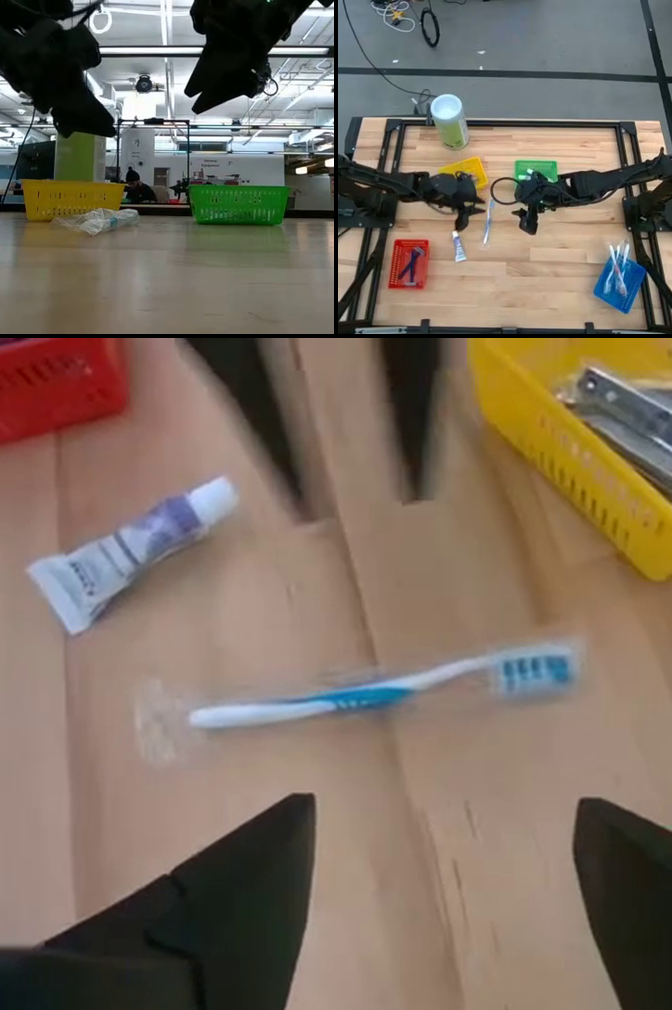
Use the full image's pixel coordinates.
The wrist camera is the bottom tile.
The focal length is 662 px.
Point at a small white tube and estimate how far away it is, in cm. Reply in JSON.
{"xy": [129, 547], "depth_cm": 29.0}
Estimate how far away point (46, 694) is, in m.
0.292
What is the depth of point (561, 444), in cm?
27.2
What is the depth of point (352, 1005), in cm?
23.5
